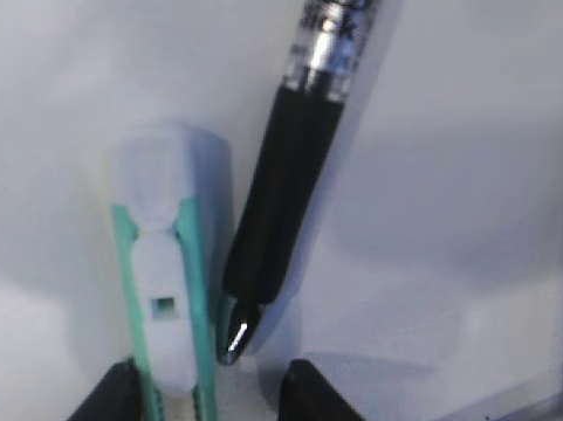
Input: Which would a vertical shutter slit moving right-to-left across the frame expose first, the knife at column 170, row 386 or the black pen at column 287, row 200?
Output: the black pen
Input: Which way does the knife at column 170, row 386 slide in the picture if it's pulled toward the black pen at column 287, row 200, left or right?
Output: right
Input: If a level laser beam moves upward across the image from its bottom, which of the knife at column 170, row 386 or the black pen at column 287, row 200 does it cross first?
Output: the knife
